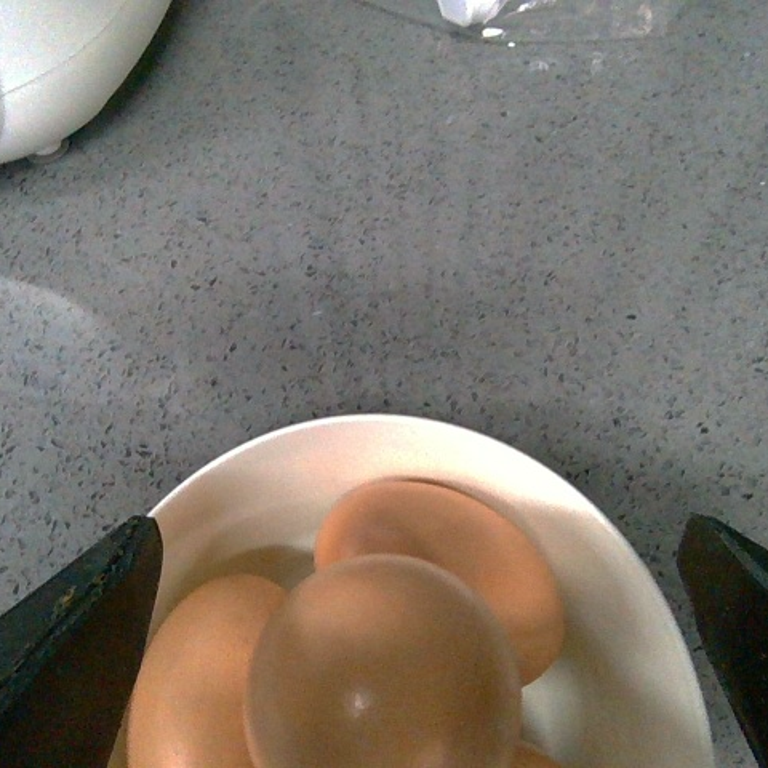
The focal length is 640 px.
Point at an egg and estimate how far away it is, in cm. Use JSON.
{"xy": [415, 519], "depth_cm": 13.0}
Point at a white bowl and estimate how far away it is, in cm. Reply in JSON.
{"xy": [618, 704], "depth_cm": 12.1}
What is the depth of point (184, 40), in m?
0.305
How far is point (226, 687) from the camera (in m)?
0.119
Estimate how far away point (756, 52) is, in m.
0.264
